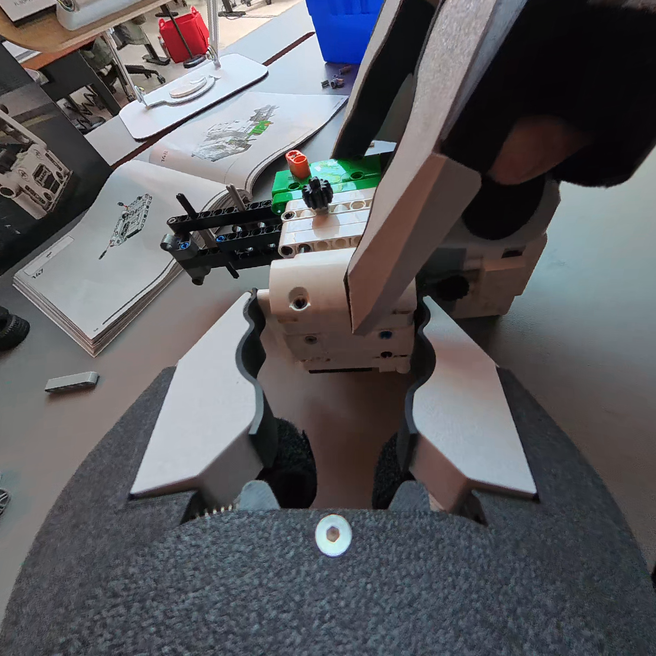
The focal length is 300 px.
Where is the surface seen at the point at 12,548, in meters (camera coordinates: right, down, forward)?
(-0.176, 0.123, 0.175)

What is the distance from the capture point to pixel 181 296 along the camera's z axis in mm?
249

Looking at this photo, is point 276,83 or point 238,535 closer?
point 238,535

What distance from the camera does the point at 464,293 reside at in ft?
0.47

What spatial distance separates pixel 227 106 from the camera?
0.43 meters

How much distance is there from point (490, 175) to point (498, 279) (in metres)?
0.07

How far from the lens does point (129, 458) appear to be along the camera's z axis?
6.7 centimetres

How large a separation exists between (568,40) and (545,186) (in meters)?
0.04

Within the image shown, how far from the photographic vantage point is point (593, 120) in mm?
65

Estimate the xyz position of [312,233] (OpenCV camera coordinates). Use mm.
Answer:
(-6, -40, 128)

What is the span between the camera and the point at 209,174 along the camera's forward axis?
0.32 meters

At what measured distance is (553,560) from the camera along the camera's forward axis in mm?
49

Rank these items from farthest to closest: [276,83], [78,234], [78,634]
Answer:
[276,83] → [78,234] → [78,634]

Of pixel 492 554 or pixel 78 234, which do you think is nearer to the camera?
pixel 492 554

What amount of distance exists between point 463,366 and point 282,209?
0.369 ft

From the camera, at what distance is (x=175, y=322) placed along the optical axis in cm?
23.6

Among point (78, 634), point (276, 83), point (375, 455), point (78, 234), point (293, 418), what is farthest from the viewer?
point (276, 83)

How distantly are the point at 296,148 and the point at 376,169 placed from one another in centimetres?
22.4

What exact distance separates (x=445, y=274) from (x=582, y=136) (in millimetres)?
72

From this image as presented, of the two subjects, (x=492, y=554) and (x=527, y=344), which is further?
(x=527, y=344)

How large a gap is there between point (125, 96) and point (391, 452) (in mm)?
4006

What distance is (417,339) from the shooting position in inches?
4.17

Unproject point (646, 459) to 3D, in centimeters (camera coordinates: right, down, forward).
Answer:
(14.0, 5.7, 12.6)
